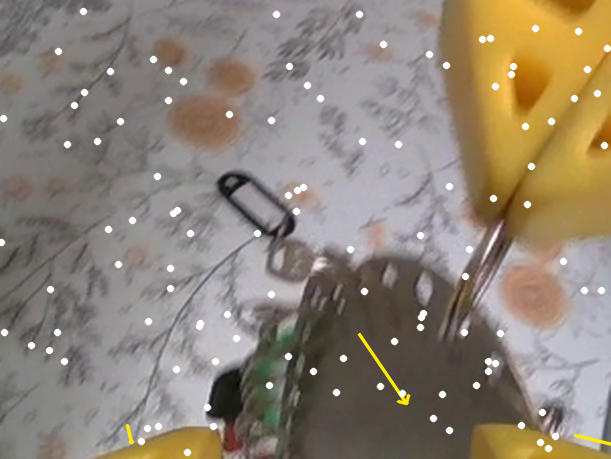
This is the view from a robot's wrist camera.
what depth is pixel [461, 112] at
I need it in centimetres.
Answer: 9.8 cm
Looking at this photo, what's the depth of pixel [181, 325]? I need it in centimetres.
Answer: 36.5 cm
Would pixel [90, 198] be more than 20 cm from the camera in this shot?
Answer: Yep
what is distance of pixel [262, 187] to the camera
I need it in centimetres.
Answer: 42.1 cm
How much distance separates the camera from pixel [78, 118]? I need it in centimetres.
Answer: 41.8 cm
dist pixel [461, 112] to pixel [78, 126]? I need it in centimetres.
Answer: 34.9 cm
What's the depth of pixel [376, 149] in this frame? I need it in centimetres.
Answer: 45.9 cm
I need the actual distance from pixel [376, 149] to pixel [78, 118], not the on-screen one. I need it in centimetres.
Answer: 16.7 cm
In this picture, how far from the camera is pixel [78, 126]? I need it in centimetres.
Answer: 41.6 cm
